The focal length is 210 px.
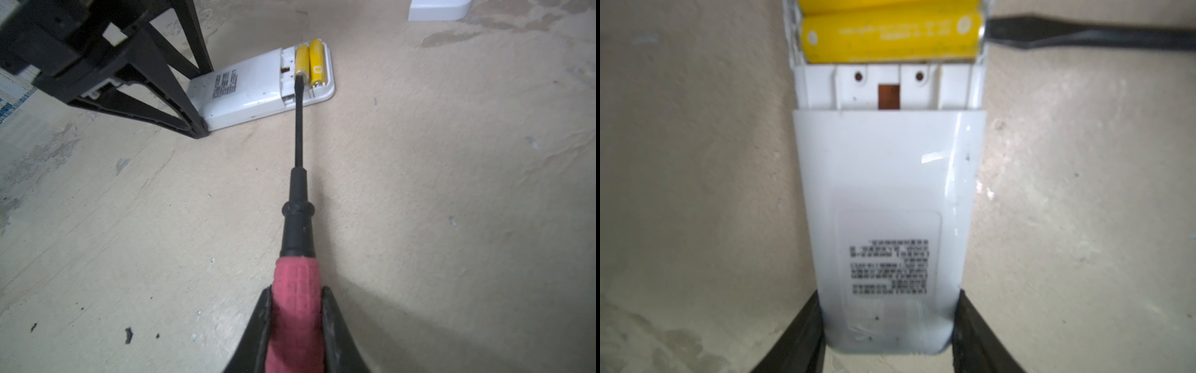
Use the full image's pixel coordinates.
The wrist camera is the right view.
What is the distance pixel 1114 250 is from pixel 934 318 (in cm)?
7.5

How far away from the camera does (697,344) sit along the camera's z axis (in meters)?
0.099

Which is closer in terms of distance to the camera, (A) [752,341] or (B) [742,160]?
(B) [742,160]

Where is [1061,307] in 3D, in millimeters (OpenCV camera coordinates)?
(77, 52, 91)

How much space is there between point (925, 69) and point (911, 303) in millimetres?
68

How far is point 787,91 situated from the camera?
0.061 meters

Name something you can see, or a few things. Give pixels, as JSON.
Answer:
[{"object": "white remote", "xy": [890, 194]}]

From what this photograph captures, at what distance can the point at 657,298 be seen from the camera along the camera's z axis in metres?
0.089

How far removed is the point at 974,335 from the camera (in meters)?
0.066

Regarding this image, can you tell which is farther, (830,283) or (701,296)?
(701,296)

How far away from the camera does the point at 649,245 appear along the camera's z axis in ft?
0.260

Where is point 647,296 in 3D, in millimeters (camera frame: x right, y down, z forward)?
(-101, 47, 88)

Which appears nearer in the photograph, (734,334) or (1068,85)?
(1068,85)

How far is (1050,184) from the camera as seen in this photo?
71mm

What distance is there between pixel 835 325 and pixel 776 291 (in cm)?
3.1

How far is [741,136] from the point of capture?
0.214 feet

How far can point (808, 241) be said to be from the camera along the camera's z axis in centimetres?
7.9
